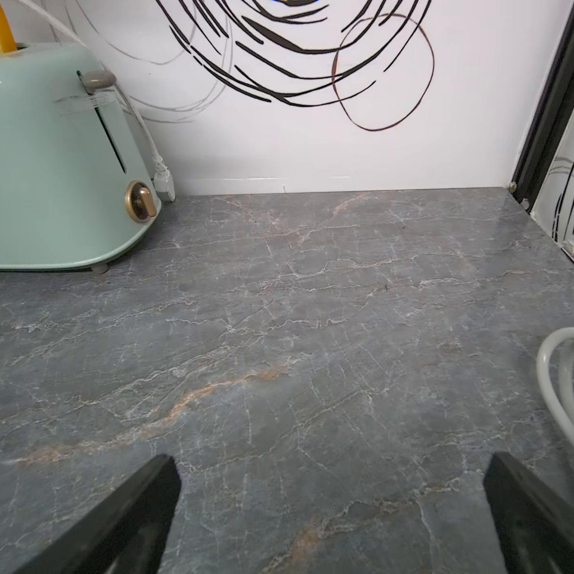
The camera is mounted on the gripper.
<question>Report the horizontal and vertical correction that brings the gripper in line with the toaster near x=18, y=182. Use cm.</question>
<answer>24.7 cm to the left, 4.4 cm up</answer>
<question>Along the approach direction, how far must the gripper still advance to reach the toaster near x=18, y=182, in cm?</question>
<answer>19.2 cm</answer>
